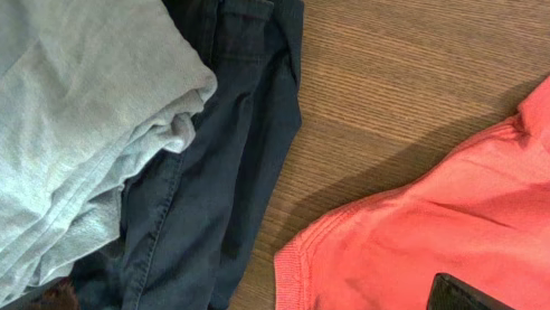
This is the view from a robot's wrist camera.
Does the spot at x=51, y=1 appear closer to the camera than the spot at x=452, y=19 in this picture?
Yes
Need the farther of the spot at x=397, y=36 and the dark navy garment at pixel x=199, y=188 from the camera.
The spot at x=397, y=36
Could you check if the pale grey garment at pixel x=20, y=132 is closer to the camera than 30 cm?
Yes
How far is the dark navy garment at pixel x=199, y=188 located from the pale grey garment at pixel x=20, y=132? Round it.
10 cm
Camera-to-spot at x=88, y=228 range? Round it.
19 cm
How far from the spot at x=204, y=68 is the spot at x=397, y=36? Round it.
14 cm
